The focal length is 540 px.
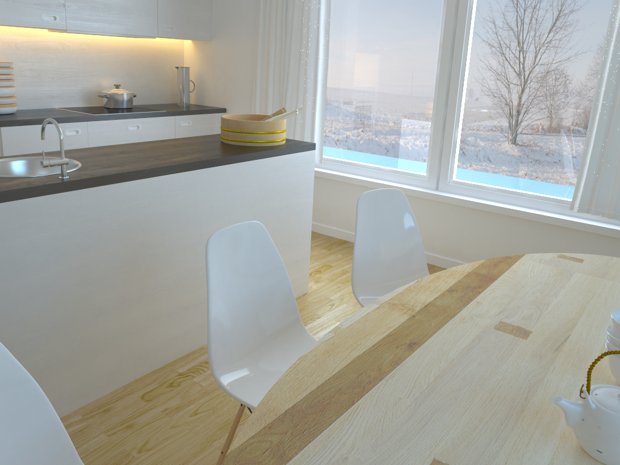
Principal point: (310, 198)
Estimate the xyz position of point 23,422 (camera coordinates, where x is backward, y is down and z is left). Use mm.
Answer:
(-1078, 450, 575)

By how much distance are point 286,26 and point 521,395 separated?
3651mm

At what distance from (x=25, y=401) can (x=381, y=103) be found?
135 inches

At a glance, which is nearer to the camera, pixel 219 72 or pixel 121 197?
pixel 121 197

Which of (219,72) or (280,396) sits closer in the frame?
(280,396)

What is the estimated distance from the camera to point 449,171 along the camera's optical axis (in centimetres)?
385

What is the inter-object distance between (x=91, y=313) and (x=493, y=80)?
2.83 metres

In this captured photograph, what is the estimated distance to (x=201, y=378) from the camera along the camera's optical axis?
2.44 meters

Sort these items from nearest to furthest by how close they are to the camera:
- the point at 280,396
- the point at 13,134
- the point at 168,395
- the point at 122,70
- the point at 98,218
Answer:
the point at 280,396, the point at 98,218, the point at 168,395, the point at 13,134, the point at 122,70

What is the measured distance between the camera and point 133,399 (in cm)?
226

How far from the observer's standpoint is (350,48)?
4193mm

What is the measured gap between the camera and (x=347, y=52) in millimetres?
4216

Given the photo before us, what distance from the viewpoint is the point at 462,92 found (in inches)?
146

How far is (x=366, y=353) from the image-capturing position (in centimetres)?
132

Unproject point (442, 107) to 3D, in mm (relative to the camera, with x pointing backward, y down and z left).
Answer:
(-3785, -644, -939)

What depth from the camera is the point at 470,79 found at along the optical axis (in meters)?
3.66

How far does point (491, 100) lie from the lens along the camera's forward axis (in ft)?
11.8

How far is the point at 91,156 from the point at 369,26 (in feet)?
8.00

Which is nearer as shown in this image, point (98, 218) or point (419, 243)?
point (98, 218)

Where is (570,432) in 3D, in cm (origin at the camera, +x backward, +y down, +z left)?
(-107, 47, -52)

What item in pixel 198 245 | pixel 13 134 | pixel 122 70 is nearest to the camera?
pixel 198 245

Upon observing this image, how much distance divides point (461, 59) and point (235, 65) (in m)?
2.09

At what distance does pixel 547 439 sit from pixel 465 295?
0.66 metres
